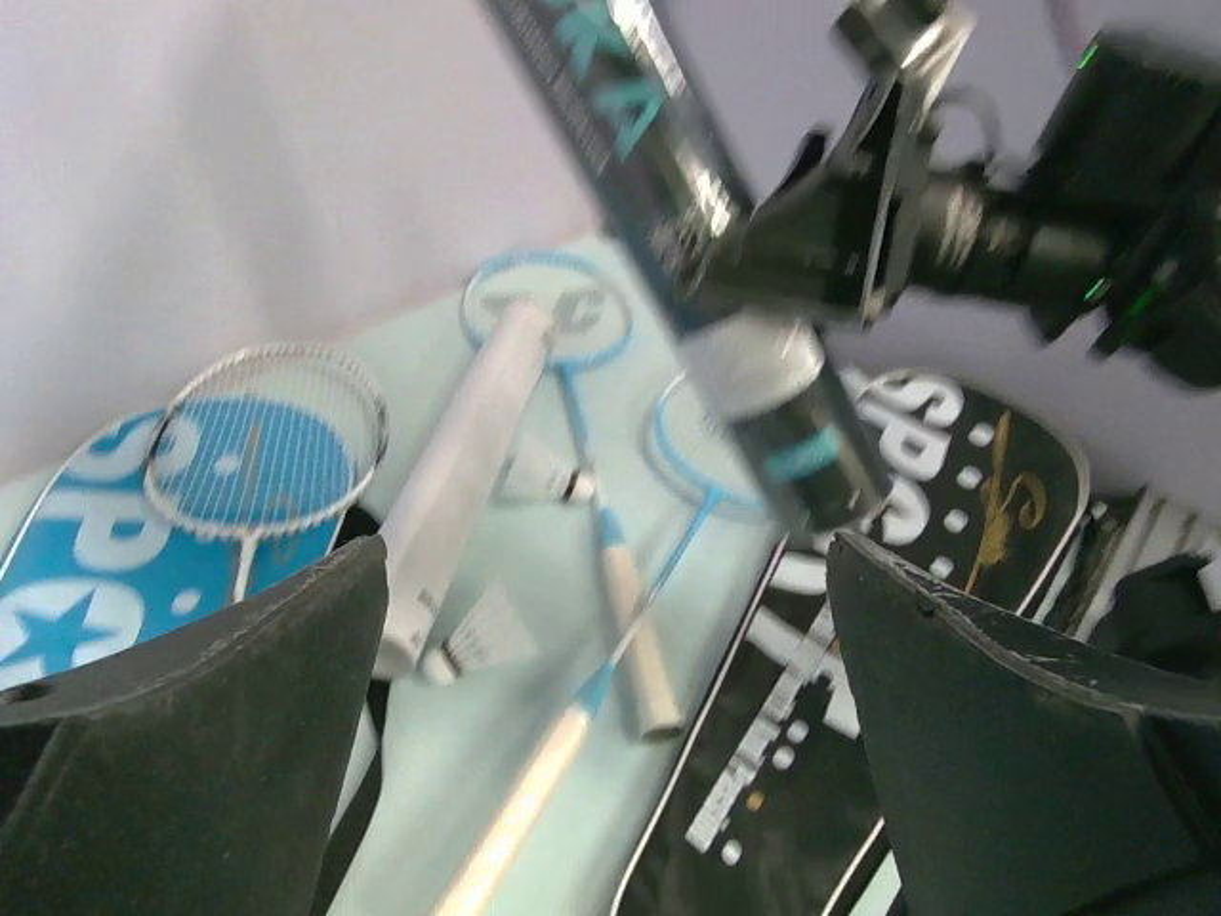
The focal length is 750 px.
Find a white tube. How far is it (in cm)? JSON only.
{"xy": [434, 514], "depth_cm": 56.2}
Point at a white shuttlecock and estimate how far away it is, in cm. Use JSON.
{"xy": [493, 638], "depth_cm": 53.8}
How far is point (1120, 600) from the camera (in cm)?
51.3
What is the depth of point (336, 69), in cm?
64.7
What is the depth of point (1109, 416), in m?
0.763
